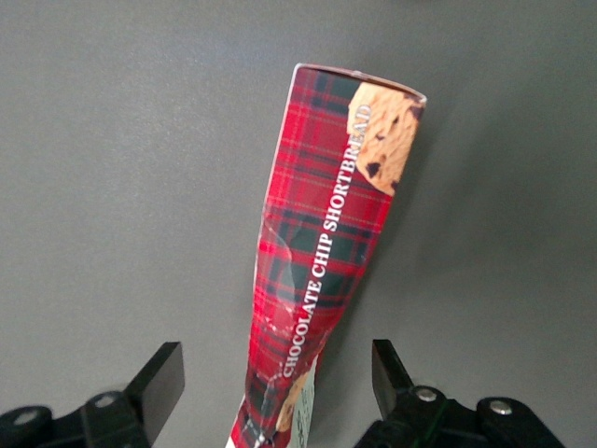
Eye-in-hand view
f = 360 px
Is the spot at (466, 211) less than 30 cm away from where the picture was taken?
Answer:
yes
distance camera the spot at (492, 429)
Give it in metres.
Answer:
Its depth is about 0.090 m.
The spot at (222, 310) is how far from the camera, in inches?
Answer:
8.8 in.
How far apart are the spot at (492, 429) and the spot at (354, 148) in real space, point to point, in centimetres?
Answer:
Approximately 8.3 cm.
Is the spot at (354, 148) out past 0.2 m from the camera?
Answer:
no
